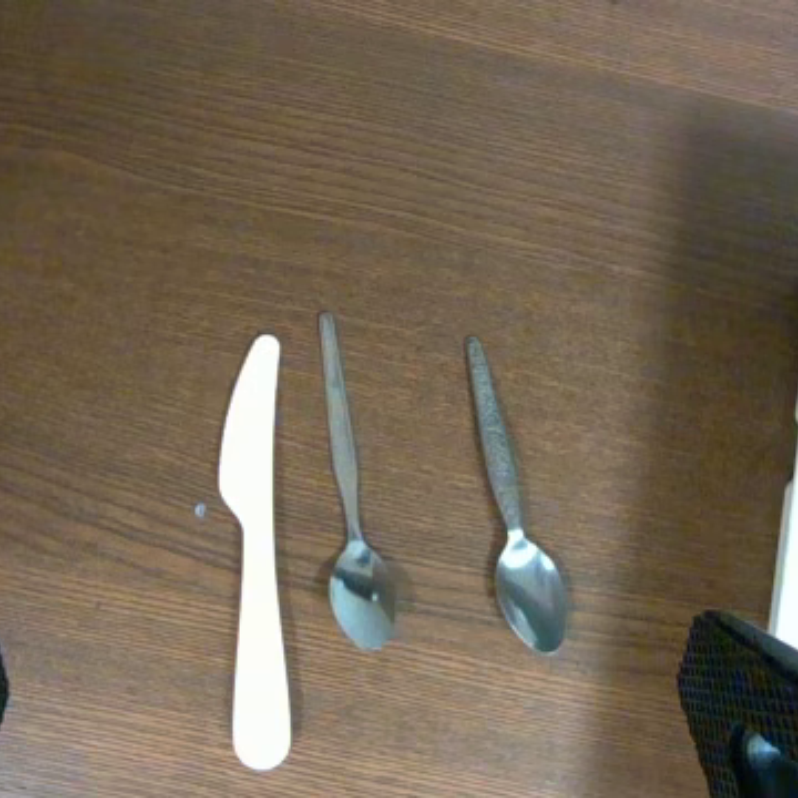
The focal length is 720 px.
Where, left or right, would the white knife at [244, 462] be in a top-bottom flipped copy of the picture?
left
If a robot wrongly reported which side of the steel spoon at [530, 586] the white knife at [244, 462] is on, what did it report, right or left?
right
If I flick the steel spoon at [530, 586] sideways toward whichever left-or-right border of the image is farthest, does it go left or right?
left
